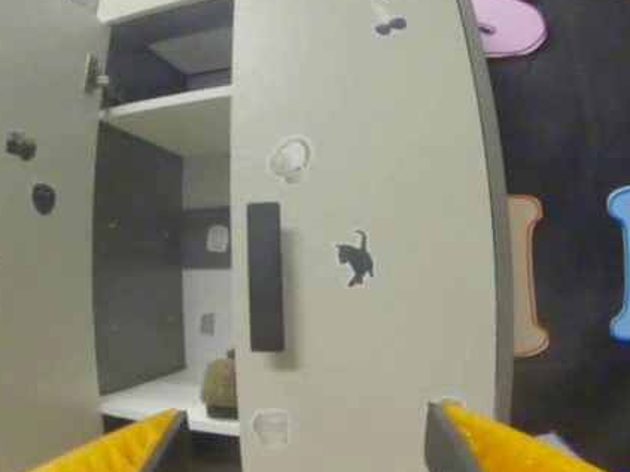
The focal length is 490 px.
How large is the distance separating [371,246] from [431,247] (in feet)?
0.185

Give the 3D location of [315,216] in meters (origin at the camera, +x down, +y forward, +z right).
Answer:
(-0.019, 0.409, 0.000)

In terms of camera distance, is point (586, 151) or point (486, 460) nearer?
point (486, 460)

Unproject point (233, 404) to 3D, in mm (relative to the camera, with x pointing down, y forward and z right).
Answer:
(226, 526, -95)

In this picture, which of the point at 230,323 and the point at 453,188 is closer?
the point at 453,188

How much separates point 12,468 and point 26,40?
539 mm

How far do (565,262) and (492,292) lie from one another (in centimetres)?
41.4

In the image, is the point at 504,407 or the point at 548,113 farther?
the point at 548,113

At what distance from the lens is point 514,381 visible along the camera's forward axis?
2.503 feet

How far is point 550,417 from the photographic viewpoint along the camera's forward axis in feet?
2.446

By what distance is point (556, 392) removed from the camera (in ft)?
2.443

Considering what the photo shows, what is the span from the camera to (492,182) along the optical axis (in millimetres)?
441

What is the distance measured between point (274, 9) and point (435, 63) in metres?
0.170

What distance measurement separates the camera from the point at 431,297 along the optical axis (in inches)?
16.52

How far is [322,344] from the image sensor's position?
0.405m

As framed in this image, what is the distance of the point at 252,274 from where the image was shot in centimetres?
37.9

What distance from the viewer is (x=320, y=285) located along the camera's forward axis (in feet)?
1.339

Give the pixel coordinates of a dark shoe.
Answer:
(221, 386)
